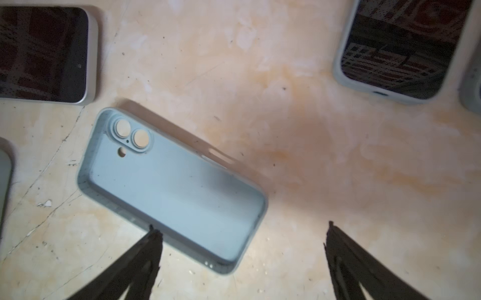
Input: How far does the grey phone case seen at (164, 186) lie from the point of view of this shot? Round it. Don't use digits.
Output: fourteen centimetres
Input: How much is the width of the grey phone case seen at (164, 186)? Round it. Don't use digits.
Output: eight centimetres
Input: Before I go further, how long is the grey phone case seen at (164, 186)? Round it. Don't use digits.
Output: fifteen centimetres
